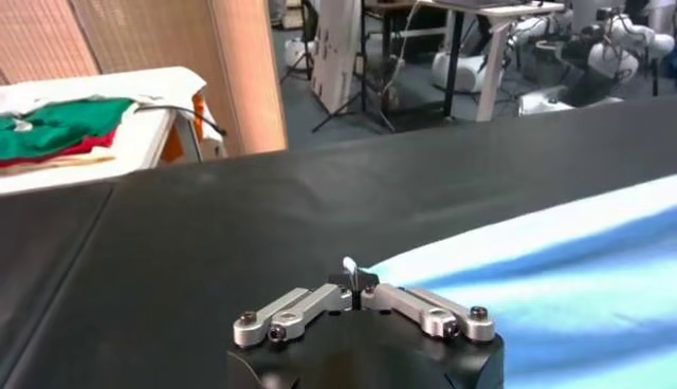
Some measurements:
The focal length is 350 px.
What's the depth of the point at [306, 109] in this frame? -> From the viewpoint of this photo, the point at [306, 109] is 278.8 centimetres away.
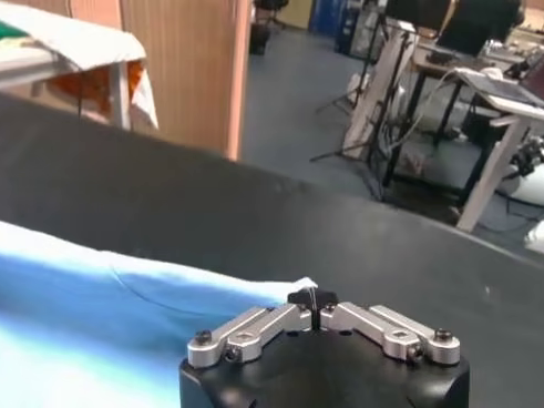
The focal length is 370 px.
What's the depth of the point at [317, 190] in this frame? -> From the viewpoint of this photo, the point at [317, 190] is 51.7 centimetres away.
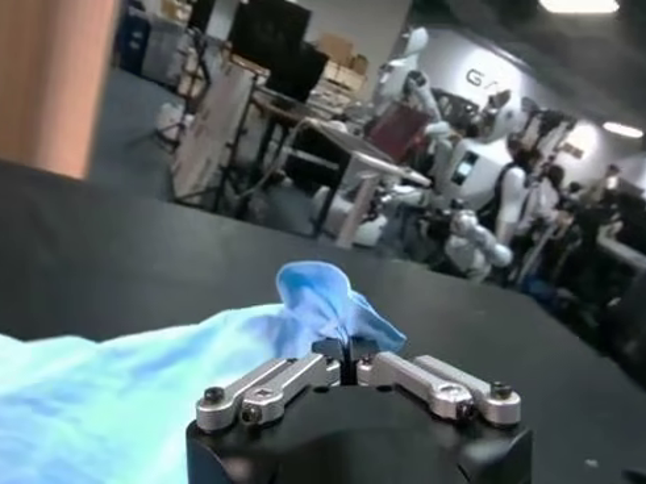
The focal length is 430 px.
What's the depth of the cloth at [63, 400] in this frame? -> From the viewpoint of this photo, the cloth at [63, 400] is 25.4 centimetres away.
